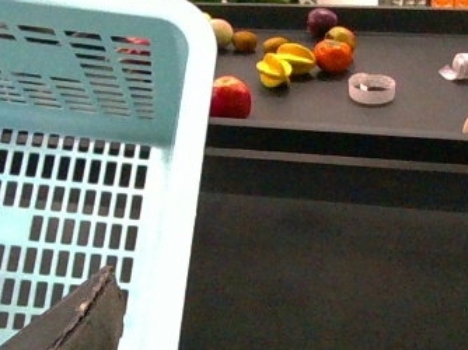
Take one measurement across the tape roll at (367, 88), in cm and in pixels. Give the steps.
Actual size ≈ 9.1 cm
Edge pixels: (349, 88), (394, 88)
Size in pixels = 394 - 349 = 45 px
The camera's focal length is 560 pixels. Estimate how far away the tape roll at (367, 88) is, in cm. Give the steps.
Depth = focal length · actual size / size in pixels = 560 · 9.1 / 45 = 113.2 cm
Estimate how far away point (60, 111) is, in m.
0.461
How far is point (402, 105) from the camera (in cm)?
110.4
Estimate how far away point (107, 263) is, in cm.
47.6
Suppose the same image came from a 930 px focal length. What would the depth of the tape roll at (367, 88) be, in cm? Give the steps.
Depth = focal length · actual size / size in pixels = 930 · 9.1 / 45 = 188.1 cm
